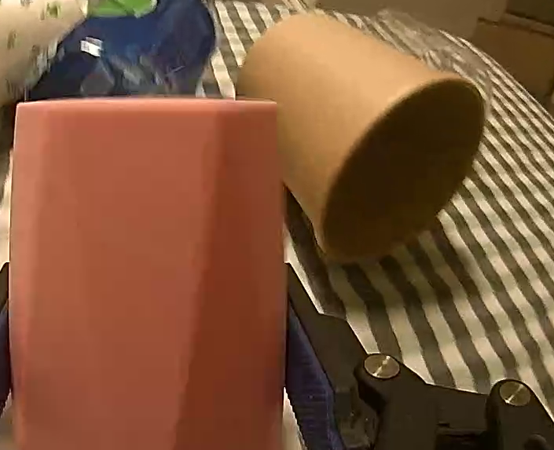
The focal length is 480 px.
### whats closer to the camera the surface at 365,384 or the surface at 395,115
the surface at 365,384

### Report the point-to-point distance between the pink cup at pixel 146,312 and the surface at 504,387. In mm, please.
around 69 millimeters

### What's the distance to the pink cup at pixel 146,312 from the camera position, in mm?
around 76 millimeters

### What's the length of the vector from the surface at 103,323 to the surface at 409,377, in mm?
around 56 millimeters

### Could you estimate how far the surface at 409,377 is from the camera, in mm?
around 85 millimeters

